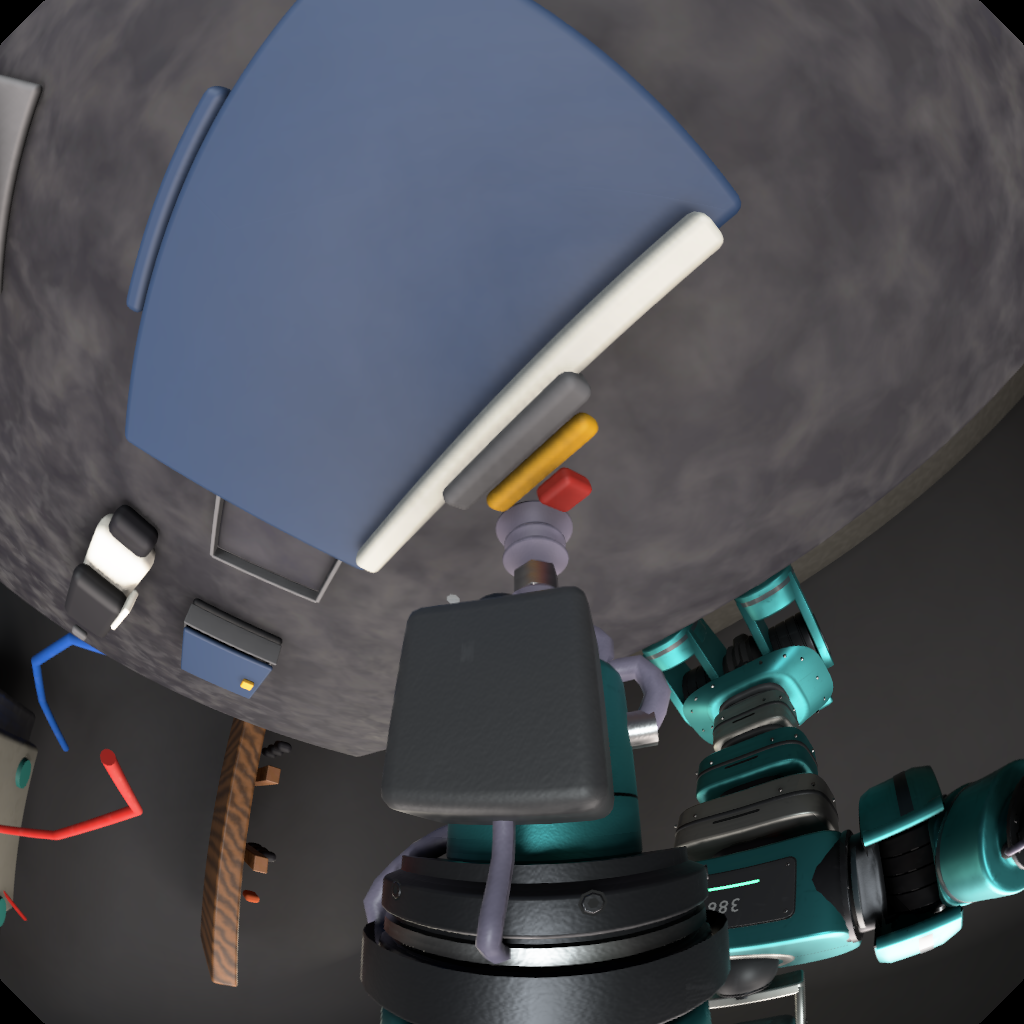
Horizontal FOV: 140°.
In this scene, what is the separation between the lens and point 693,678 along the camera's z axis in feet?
2.081

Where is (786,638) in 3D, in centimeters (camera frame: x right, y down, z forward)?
(42.6, 19.6, 53.1)

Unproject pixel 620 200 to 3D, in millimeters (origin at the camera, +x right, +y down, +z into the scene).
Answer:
(24, -67, 71)

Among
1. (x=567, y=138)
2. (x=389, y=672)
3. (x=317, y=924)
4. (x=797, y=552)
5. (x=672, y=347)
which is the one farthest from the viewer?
(x=317, y=924)

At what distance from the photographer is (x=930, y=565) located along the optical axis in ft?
3.639

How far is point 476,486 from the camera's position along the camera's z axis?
0.371ft

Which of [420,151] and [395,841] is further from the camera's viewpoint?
[395,841]

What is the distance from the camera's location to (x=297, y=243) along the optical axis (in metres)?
0.074

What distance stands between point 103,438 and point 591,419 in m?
0.283

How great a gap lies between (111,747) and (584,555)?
1.841 m

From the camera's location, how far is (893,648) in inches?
44.24

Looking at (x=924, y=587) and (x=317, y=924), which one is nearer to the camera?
(x=317, y=924)

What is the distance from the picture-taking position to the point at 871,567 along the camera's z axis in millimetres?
1353

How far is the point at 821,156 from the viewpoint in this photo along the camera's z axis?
3.50 inches

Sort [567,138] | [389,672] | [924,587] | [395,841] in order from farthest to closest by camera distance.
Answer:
[395,841] > [924,587] > [389,672] > [567,138]

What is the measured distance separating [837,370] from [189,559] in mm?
431

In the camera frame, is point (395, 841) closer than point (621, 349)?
No

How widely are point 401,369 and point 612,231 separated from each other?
0.201ft

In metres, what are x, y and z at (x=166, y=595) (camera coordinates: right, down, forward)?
(-0.315, 0.076, 0.285)

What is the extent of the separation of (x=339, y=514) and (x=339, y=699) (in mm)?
393

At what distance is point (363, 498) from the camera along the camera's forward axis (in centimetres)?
13.0

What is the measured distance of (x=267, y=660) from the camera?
29.9 cm

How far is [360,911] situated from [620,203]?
82.80 inches
